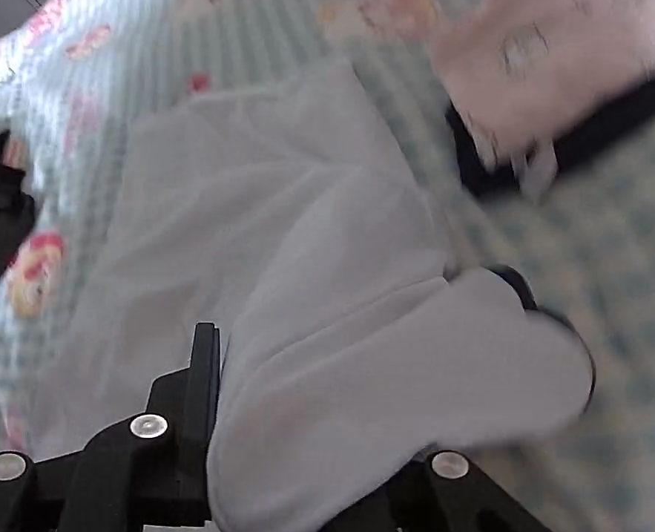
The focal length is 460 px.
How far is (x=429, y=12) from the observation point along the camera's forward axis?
41.5cm

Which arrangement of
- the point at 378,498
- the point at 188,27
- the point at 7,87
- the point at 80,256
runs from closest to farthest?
the point at 378,498, the point at 80,256, the point at 188,27, the point at 7,87

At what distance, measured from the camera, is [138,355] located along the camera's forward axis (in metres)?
0.34

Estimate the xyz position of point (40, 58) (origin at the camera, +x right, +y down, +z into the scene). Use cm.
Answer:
(-68.0, -50.6, 86.4)

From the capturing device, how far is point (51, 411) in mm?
341

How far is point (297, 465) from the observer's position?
0.257ft

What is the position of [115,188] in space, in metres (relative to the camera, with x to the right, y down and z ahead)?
(-0.246, -0.090, 0.485)

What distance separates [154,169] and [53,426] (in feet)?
0.93

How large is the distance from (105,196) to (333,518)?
508 mm

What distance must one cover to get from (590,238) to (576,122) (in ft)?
0.23

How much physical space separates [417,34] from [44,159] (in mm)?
587

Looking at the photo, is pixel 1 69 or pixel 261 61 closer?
pixel 261 61

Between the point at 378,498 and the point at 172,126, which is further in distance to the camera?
the point at 172,126

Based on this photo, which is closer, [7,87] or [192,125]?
[192,125]

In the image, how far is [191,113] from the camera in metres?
0.47

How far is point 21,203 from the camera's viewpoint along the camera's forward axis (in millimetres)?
556

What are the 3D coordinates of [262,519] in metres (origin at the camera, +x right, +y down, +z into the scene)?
(-0.009, 0.044, 0.070)

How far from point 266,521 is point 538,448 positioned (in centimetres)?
19.4

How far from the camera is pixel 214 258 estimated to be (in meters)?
0.36

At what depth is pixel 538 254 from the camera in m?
0.27

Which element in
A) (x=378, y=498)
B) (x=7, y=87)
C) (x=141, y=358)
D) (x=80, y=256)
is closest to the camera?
(x=378, y=498)

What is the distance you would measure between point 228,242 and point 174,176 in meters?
0.12

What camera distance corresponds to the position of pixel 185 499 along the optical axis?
0.07 metres
